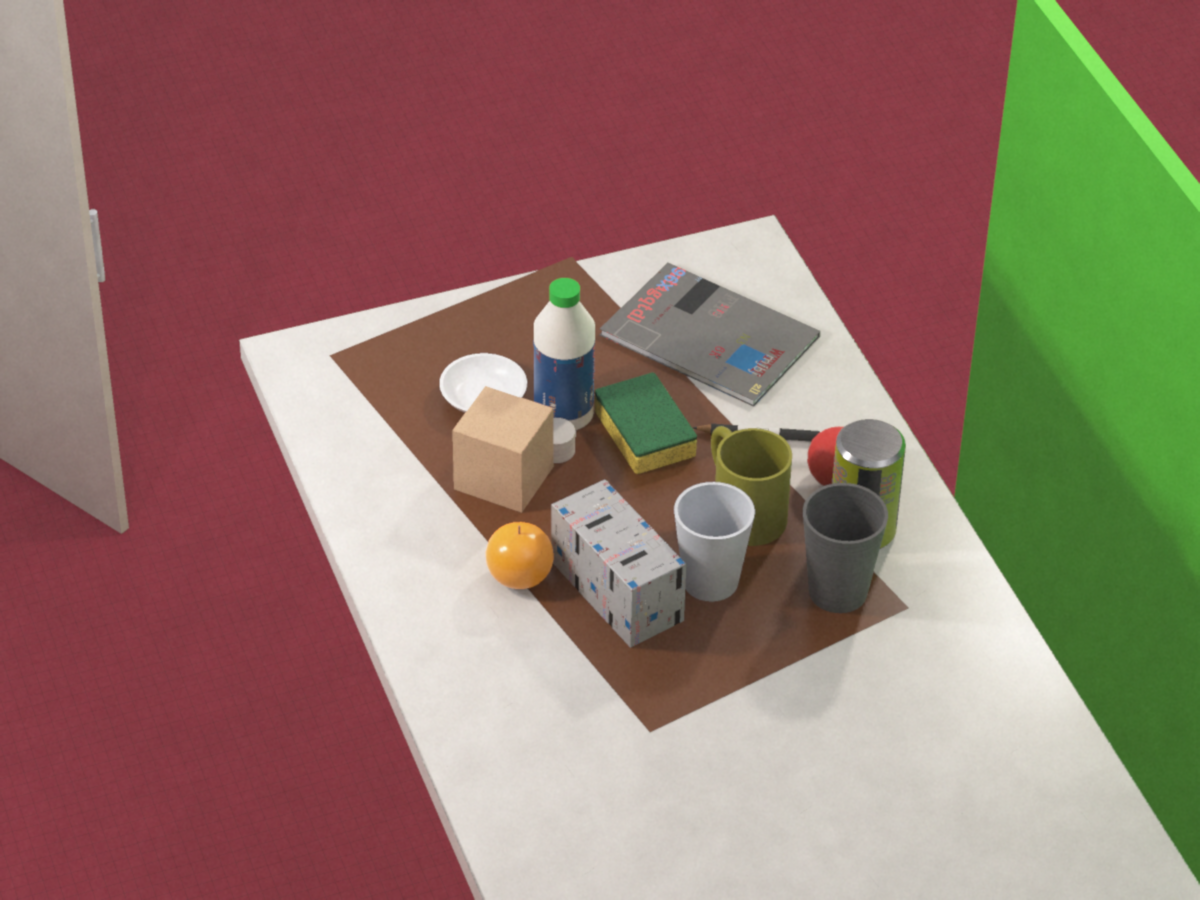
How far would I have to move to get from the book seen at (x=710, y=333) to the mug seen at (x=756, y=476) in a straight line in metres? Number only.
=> 0.2
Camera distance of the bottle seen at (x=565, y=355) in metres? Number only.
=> 3.2
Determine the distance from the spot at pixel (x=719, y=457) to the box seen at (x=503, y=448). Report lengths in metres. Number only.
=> 0.2
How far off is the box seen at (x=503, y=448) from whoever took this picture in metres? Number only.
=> 3.1
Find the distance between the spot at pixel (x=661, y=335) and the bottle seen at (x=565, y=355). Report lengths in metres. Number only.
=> 0.2
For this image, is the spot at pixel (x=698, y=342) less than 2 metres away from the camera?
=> Nope.
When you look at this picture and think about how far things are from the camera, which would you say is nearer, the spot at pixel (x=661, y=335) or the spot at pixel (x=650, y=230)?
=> spot at pixel (x=661, y=335)
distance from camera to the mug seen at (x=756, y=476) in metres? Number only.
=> 3.2
